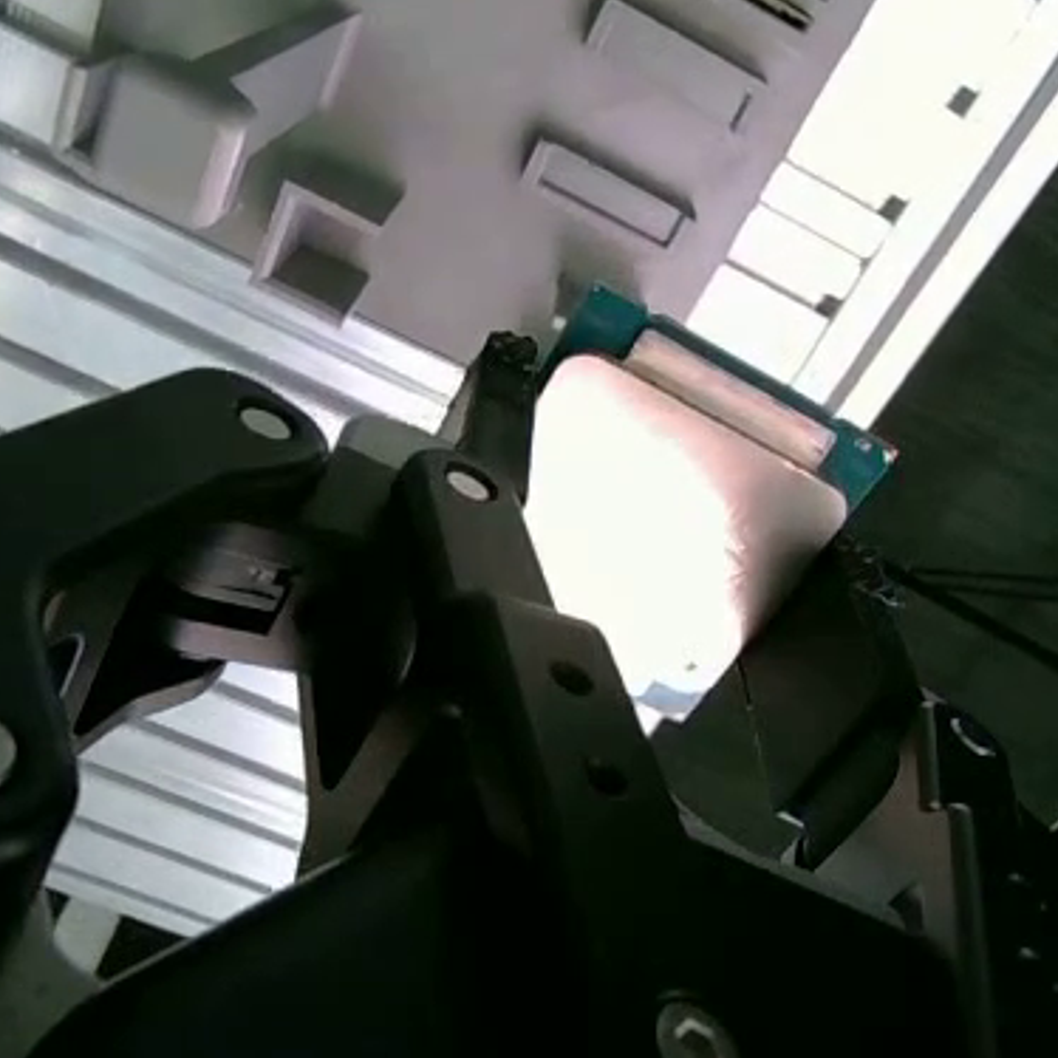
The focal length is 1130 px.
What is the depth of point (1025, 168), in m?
0.375
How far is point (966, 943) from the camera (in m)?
0.083
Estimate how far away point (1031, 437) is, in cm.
133.2
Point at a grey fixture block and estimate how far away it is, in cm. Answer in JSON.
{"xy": [623, 35], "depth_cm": 34.3}
